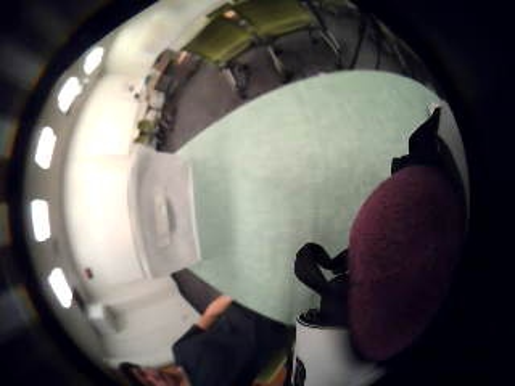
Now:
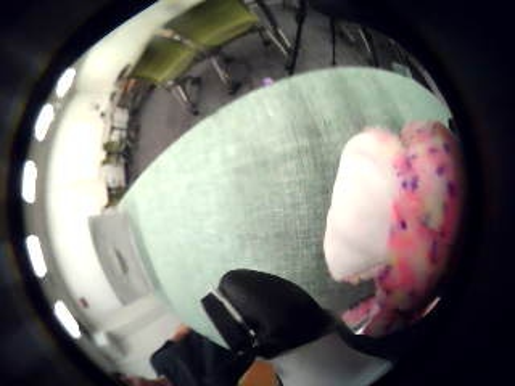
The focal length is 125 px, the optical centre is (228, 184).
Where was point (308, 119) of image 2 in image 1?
moved
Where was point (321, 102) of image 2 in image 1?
moved
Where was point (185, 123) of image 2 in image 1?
[233, 104]
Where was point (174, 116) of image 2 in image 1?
[218, 100]
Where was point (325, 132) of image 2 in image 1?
moved
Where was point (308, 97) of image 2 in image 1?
moved
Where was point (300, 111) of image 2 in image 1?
moved
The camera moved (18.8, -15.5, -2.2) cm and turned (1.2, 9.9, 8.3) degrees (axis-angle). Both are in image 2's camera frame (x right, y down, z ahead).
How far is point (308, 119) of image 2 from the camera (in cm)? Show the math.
Match in image 1: it moved, so can't triangulate
Depth by eye: about 6.9 cm
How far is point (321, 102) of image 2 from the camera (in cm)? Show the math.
Match in image 1: it moved, so can't triangulate
Depth by eye: about 6.1 cm
